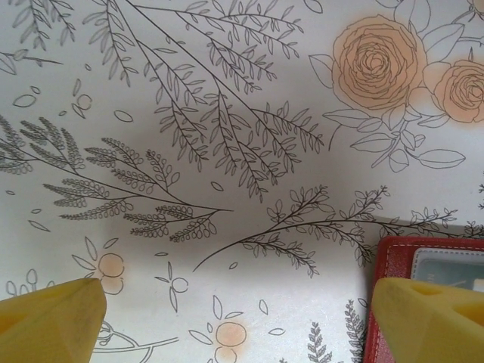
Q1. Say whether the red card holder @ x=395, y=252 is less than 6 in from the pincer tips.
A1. Yes

